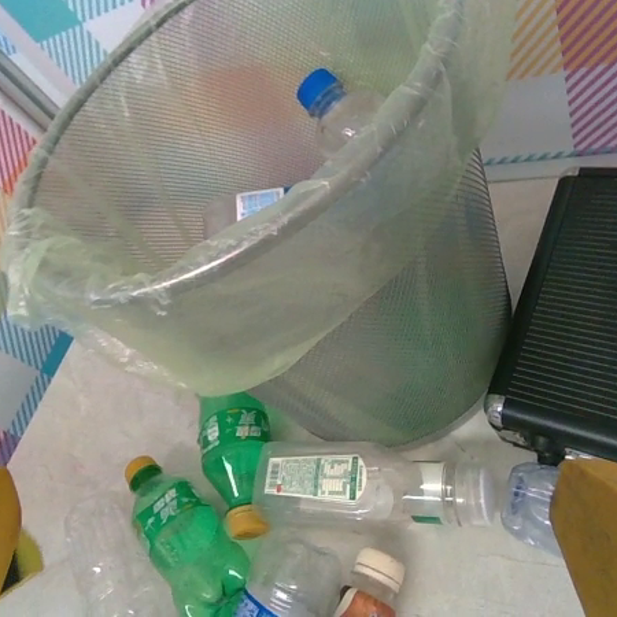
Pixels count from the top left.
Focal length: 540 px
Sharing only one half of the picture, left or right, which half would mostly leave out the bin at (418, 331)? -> Left
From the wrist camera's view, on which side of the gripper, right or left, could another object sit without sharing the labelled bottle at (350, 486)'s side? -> Left
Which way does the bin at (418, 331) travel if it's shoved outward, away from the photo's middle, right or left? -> Right
